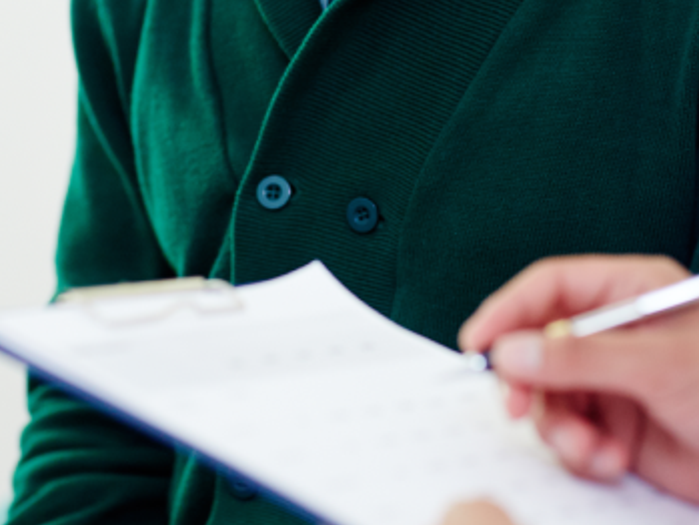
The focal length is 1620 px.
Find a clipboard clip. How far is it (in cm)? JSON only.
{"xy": [161, 297], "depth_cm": 65.6}
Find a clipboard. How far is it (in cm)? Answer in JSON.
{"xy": [369, 437], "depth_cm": 58.9}
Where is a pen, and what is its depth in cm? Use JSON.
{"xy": [629, 309], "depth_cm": 60.8}
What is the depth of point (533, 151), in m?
0.788
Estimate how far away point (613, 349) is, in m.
0.606
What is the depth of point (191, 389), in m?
0.589
